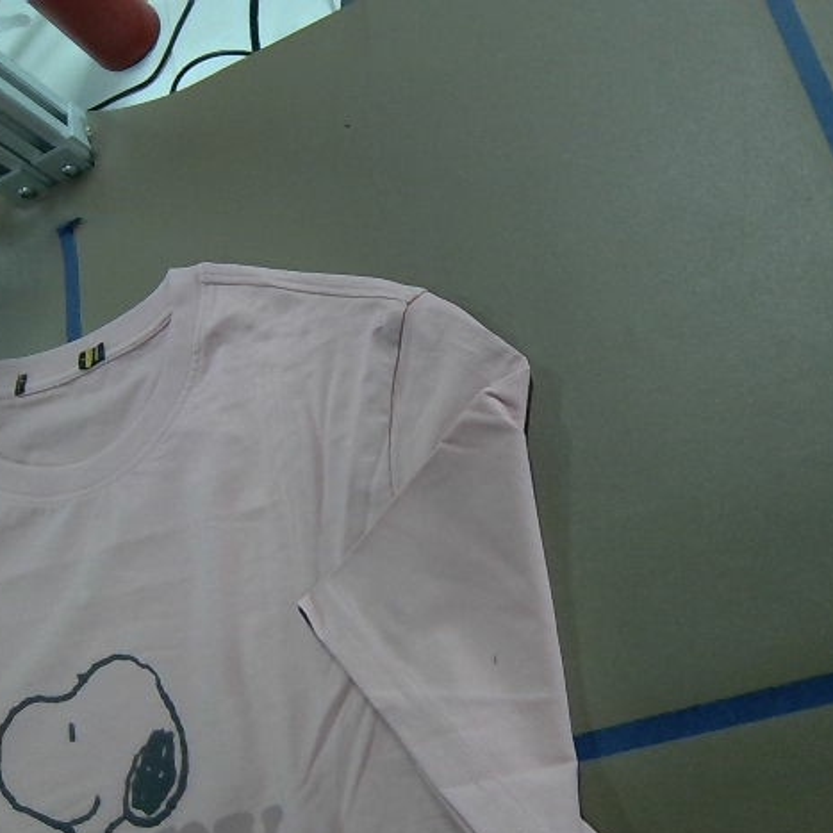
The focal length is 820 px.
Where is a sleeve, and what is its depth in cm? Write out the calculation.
Pixel: (434, 614)
Opposite edges: (322, 642), (549, 602)
Apparent span = sqrt((549 - 322)^2 + (642 - 602)^2) = 230 px
Actual span: about 10.3 cm
Distance = focal length * actual span / apparent span = 820 * 10.3 / 230 = 36.7 cm
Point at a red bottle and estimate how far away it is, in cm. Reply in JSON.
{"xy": [116, 31], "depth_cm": 64.6}
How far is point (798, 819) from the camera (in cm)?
28.5
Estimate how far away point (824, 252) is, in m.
0.34
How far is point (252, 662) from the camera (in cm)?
37.2
